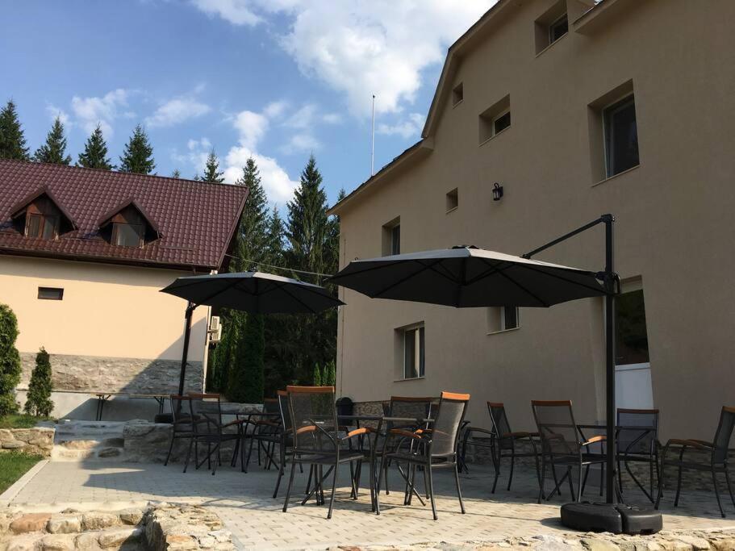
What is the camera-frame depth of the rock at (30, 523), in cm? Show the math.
Opposite edges: (9, 525), (49, 519)
True size parallel to the image plane ≈ 31.6 cm
Size in pixels = √((49 − 9)² + (525 − 519)²) = 40 px
Focal length ≈ 610 px
Depth = focal length × true size / size in pixels = 610 × 31.6 / 40 = 481.9 cm
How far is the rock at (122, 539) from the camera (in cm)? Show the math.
Opposite edges: (97, 539), (142, 539)
True size parallel to the image plane ≈ 34.9 cm
Size in pixels = 142 − 97 = 45 px
Depth = focal length × true size / size in pixels = 610 × 34.9 / 45 = 473.1 cm
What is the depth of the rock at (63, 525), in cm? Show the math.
Opposite edges: (46, 525), (81, 524)
True size parallel to the image plane ≈ 27.1 cm
Size in pixels = √((81 − 46)² + (525 − 524)²) = 35 px
Depth = focal length × true size / size in pixels = 610 × 27.1 / 35 = 472.3 cm
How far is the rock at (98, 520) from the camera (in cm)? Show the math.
Opposite edges: (81, 521), (118, 518)
True size parallel to the image plane ≈ 29.5 cm
Size in pixels = √((118 − 81)² + (521 − 518)²) = 37 px
Depth = focal length × true size / size in pixels = 610 × 29.5 / 37 = 486.4 cm
